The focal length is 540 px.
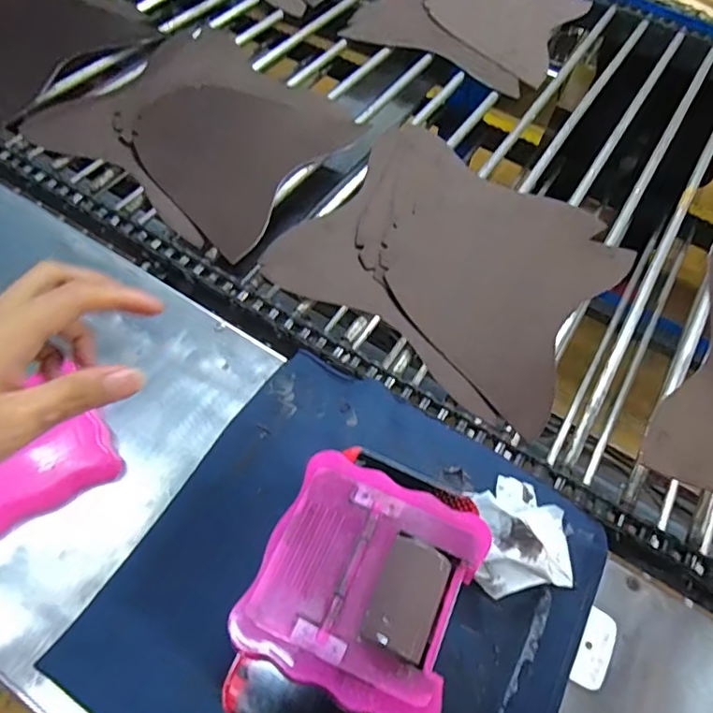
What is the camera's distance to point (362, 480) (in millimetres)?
298

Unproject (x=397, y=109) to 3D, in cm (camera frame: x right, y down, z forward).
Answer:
(5.9, -35.8, 77.8)

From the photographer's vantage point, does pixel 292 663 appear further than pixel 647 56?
No

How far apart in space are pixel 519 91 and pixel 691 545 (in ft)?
1.99

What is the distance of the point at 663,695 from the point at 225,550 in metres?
0.32

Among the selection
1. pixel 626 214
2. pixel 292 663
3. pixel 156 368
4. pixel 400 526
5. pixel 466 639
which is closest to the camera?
pixel 292 663

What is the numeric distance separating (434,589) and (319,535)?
0.07 meters

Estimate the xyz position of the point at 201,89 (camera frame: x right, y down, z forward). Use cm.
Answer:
(-19.5, -33.6, 67.7)

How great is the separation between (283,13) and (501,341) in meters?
0.63

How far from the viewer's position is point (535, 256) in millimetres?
574

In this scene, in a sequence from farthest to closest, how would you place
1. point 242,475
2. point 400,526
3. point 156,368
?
point 156,368, point 242,475, point 400,526

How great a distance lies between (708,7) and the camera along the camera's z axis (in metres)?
0.85

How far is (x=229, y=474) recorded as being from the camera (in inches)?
16.15

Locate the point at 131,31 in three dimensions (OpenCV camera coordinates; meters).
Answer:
(-0.321, -0.464, 0.768)

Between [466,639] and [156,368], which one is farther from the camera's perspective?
[156,368]

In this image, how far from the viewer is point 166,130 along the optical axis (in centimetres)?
64.2

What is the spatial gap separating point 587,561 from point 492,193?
414 millimetres

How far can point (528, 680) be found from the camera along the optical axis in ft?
1.20

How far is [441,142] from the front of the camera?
67.1 centimetres

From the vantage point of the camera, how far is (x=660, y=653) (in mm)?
380

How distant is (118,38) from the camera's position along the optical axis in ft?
2.46

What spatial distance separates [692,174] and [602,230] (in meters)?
0.18

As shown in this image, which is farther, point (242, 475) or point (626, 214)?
point (626, 214)
